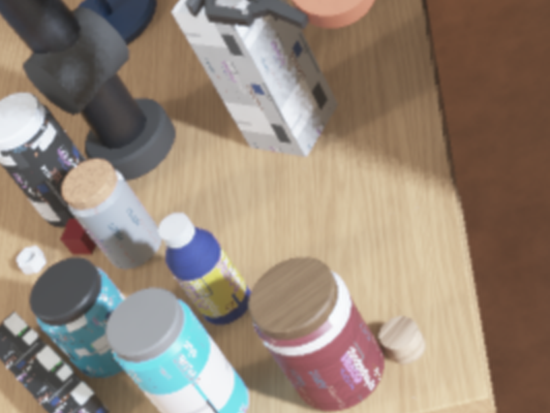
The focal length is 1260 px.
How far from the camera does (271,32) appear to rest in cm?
123.6

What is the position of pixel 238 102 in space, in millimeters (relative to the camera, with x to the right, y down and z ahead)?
(-37, -107, 1297)

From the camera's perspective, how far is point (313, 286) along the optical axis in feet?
3.377

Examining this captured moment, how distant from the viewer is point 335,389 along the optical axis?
106.7 centimetres

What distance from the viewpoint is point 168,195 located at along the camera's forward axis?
4.474 feet

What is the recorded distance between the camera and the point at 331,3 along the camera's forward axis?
2.811 feet

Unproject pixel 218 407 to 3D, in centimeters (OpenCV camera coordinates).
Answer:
(-5.0, 17.7, 109.6)

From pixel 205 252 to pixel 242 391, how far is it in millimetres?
131

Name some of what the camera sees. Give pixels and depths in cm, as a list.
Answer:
- box (261, 69): 123.2 cm
- jar (176, 364): 104.2 cm

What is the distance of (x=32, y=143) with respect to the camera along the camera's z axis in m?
1.298

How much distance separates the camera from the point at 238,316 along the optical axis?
47.65 inches

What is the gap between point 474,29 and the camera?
104.15 inches
